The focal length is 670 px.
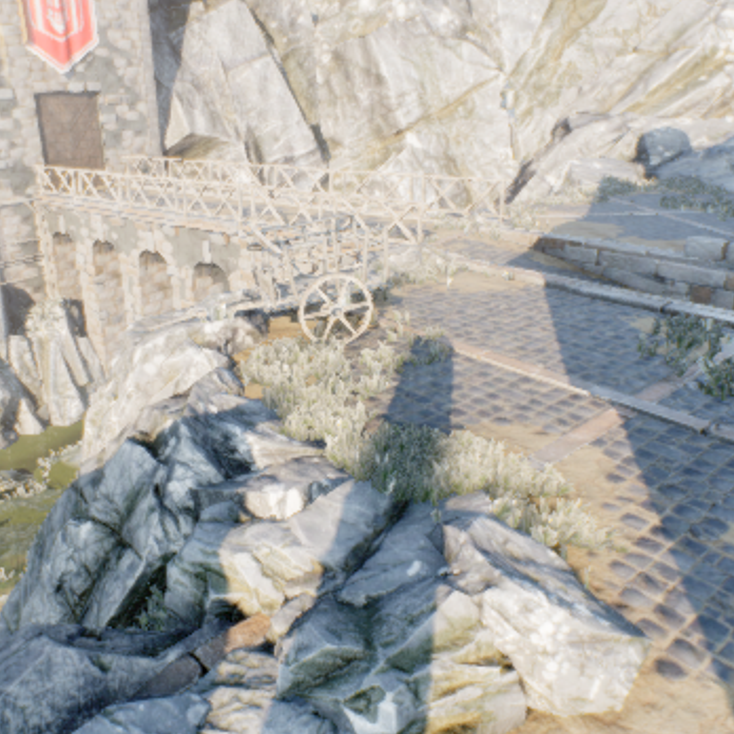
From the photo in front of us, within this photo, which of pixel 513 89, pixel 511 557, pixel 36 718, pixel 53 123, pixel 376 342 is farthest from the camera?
pixel 513 89

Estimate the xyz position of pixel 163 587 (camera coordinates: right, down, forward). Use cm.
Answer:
(-209, 222, 677)

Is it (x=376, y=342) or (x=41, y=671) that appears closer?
(x=41, y=671)

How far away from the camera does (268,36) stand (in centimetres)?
3426

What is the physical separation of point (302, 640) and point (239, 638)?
864 millimetres

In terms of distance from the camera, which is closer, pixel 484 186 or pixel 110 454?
pixel 110 454

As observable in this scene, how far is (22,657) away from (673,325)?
33.6ft

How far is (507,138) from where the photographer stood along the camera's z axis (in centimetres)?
3353

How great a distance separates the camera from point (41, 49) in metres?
24.6

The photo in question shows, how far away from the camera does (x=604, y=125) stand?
30.7m

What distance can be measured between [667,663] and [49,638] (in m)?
4.47

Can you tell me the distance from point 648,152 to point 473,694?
29.0 m

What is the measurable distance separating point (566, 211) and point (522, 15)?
17634 mm

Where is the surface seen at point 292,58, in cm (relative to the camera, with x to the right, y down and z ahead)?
(-409, -1646, 3471)

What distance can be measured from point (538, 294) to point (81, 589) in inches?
387

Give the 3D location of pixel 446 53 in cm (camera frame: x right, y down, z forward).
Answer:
(379, -1580, 3374)

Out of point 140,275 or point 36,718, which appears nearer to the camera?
point 36,718

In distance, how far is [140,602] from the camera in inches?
264

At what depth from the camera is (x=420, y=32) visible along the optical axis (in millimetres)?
33900

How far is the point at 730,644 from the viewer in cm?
540

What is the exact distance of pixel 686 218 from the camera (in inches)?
813

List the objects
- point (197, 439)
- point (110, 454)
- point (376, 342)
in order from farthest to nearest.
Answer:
point (376, 342) → point (110, 454) → point (197, 439)

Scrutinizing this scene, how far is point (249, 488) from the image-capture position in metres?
6.55
